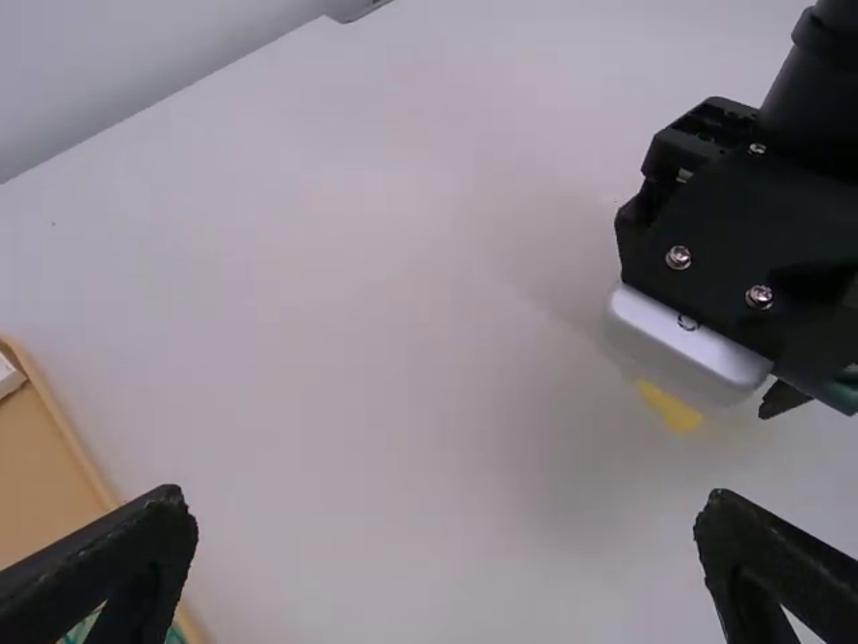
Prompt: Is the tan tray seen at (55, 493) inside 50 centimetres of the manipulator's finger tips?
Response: yes

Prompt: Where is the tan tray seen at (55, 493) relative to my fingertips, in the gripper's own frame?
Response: left by 18.0 centimetres; down by 10.3 centimetres; forward by 11.3 centimetres

